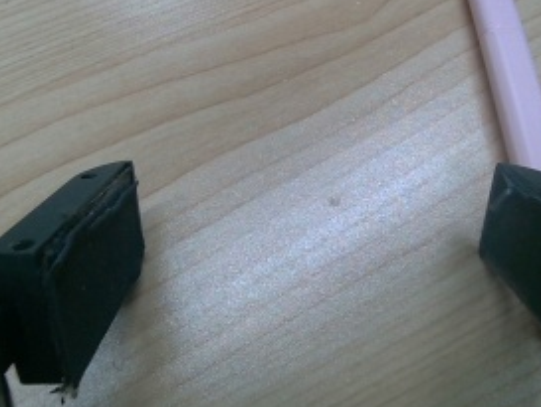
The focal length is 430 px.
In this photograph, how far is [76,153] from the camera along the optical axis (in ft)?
0.38

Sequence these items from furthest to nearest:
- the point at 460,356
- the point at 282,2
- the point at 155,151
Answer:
1. the point at 282,2
2. the point at 155,151
3. the point at 460,356

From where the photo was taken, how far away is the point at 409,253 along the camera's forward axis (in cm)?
10.5

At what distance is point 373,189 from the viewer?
0.366 feet

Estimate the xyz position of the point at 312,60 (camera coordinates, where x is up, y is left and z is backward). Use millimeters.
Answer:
(43, -13, -128)

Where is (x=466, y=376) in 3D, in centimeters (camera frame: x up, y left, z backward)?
(-3.8, -4.3, -9.4)

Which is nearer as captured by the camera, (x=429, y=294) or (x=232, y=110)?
(x=429, y=294)

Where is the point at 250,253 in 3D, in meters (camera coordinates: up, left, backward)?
(-0.012, 0.005, -0.106)

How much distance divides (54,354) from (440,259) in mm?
84

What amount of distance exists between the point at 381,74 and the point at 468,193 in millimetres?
43

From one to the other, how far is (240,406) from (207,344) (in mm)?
15

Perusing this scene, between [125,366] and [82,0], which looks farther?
[82,0]

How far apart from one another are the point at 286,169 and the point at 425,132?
4.1cm

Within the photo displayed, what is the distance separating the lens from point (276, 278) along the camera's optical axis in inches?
4.06

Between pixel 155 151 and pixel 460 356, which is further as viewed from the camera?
pixel 155 151

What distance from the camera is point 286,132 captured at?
11.8 cm

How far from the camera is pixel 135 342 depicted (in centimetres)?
9.8

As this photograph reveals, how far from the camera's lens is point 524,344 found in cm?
9.6

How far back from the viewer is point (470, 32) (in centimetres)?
13.1

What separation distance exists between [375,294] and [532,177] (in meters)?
0.04

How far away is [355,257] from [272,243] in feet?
0.07

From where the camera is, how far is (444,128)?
11.9cm

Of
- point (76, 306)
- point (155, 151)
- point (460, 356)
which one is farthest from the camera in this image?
point (155, 151)
